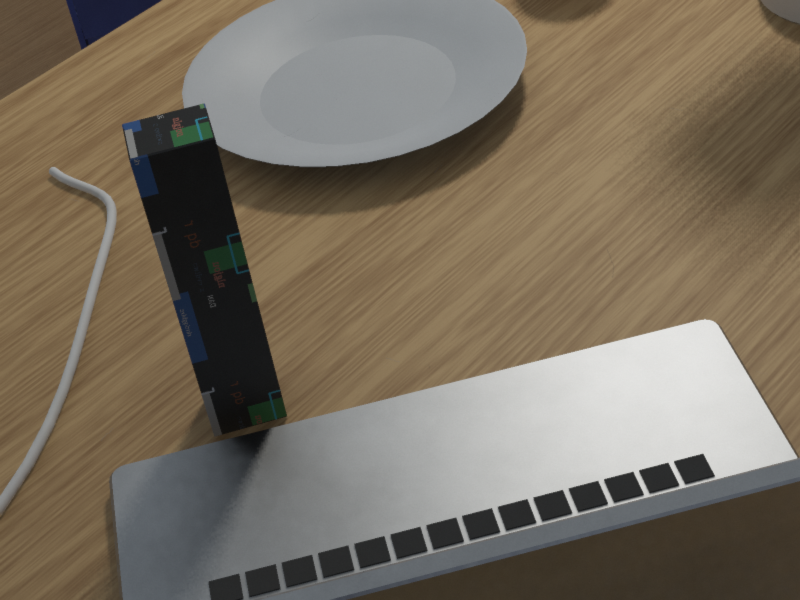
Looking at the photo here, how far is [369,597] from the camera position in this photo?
473mm

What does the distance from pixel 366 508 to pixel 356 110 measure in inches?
15.39

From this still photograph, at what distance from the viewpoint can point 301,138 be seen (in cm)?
105.8

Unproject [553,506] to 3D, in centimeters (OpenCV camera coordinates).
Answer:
(7.8, 10.5, 75.6)

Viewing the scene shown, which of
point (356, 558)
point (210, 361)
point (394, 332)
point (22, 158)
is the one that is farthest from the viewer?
point (22, 158)

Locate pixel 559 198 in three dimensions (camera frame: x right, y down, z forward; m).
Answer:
(0.105, -0.067, 0.971)

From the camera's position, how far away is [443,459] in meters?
0.792

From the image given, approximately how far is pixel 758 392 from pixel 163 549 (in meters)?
0.328

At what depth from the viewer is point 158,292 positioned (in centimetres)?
95.3

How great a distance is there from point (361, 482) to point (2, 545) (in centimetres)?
19.9

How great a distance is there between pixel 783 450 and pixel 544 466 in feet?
0.405

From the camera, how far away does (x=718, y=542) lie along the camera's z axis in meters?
0.507

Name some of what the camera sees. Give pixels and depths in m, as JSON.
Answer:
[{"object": "box", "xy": [205, 266], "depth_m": 0.770}]

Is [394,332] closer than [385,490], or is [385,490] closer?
[385,490]

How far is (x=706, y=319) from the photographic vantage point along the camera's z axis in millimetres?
865

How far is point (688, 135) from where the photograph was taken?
39.58 inches

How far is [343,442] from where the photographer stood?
812 millimetres

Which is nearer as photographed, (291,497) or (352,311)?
(291,497)
